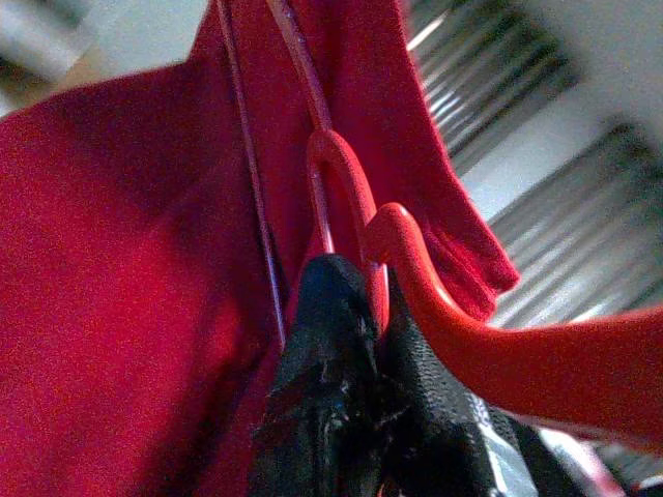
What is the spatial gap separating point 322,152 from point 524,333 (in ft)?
0.201

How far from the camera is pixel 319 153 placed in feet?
0.332

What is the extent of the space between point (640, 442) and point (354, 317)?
0.127 feet

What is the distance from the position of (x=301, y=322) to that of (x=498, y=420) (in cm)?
3.3

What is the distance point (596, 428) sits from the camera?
0.046 metres

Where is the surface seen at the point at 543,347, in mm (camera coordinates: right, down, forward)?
(26, 13, 52)

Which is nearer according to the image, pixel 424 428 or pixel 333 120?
pixel 424 428

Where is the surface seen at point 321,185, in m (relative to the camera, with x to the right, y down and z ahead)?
(-0.003, -0.015, 0.107)

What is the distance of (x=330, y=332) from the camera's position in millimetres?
66

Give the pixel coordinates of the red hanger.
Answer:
(359, 191)

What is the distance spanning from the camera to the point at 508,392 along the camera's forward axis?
0.055 m

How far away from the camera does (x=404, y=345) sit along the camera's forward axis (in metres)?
0.064

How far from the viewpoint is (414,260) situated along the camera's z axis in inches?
2.53

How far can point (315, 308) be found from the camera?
0.072 meters

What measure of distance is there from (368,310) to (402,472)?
2.5 cm

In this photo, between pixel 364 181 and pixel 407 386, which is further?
pixel 364 181

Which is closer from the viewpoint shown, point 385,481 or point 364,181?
point 385,481

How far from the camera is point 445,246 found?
0.322 ft
